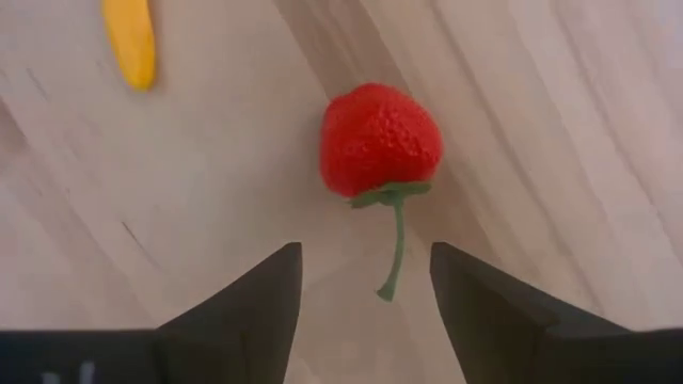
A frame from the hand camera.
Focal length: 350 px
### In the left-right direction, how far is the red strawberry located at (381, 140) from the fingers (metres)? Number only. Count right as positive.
0.002

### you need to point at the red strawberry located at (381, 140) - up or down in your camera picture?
up

